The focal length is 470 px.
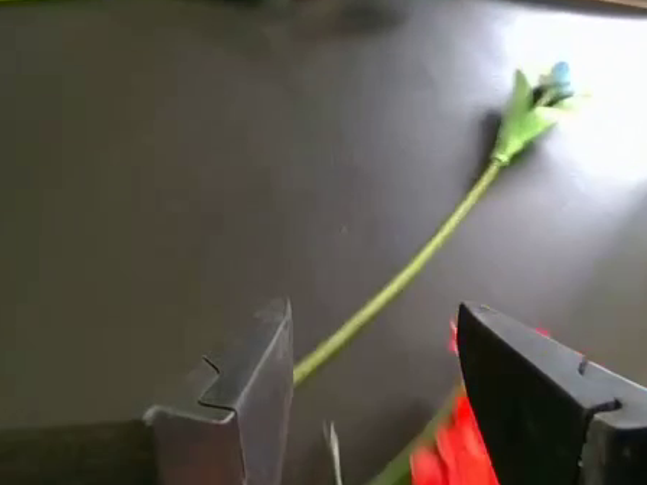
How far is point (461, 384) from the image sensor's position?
21.3cm

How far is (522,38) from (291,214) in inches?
10.61

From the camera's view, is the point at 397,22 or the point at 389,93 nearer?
the point at 389,93

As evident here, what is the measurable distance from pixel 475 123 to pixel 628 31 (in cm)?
23.2

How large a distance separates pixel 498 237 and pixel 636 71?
24.4 cm

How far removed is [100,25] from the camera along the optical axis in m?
0.314

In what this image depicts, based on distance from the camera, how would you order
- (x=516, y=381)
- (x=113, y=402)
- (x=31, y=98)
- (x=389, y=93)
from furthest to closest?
(x=389, y=93), (x=31, y=98), (x=113, y=402), (x=516, y=381)

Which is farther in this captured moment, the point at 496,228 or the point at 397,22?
the point at 397,22

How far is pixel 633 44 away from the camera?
402mm

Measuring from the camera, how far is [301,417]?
0.197m

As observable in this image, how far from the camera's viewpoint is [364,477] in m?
0.187

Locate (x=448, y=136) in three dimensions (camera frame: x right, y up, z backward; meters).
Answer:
(0.082, 0.069, -0.302)

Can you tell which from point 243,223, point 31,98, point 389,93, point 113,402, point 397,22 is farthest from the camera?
point 397,22

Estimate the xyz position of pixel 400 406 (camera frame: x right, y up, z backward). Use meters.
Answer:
(0.034, -0.072, -0.204)

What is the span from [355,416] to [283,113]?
0.184 metres

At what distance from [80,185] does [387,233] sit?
6.30 inches

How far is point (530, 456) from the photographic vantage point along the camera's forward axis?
0.244 ft

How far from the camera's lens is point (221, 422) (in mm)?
57

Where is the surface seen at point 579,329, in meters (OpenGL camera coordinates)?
(0.133, -0.045, -0.237)

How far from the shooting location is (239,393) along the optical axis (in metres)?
0.065

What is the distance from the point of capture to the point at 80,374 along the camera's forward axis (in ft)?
0.643

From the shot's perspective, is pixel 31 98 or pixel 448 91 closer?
pixel 31 98

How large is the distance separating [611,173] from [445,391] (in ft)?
0.666
